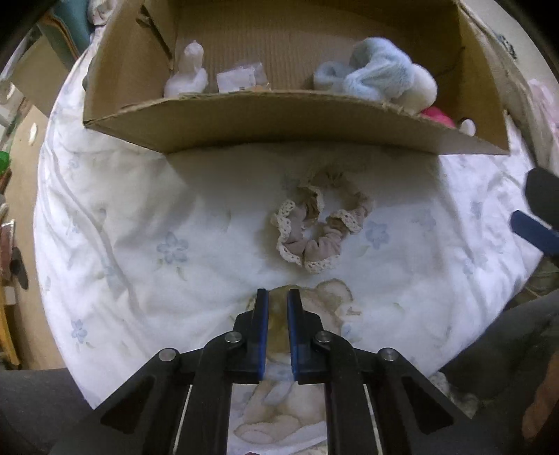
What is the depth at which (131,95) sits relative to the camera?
77mm

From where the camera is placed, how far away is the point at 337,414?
41 mm

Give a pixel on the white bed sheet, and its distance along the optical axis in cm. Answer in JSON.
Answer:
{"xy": [139, 228], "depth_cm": 12.6}

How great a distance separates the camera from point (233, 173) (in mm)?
140

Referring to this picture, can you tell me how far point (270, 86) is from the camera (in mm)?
143

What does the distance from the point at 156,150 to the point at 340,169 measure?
0.14 metres

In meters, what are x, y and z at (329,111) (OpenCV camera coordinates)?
(0.023, -0.055, 0.080)

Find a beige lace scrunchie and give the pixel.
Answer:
(320, 224)

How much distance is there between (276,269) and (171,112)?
0.11 metres

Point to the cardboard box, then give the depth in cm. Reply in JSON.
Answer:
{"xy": [279, 122], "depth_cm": 9.9}

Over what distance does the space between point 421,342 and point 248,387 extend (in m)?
0.14

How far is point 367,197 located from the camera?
5.56 inches

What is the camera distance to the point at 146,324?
4.64 inches

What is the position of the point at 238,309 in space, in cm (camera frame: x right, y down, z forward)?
(-2.5, 4.5, 12.9)

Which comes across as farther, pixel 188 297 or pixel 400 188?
pixel 400 188

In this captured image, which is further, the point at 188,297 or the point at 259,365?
the point at 188,297

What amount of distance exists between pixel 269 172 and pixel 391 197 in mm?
100

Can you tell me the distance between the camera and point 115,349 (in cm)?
11.1

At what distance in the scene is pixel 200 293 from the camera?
5.03 inches

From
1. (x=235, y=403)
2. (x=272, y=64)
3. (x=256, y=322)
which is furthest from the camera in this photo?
(x=272, y=64)
